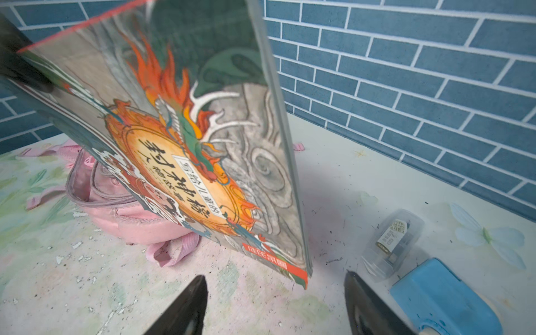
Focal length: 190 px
Input: In order to align with the blue pencil sharpener seen at (444, 299), should the arm translate left or right?
Output: right
Input: Distance from the jaw tips to the blue pencil sharpener seen at (444, 299) along the approach axis in mm?
Output: 64
Input: In the tool frame, what's the up-or-down component of the offset to the blue pencil sharpener seen at (444, 299) from the tool axis in mm? Count up as positive.
Output: -120
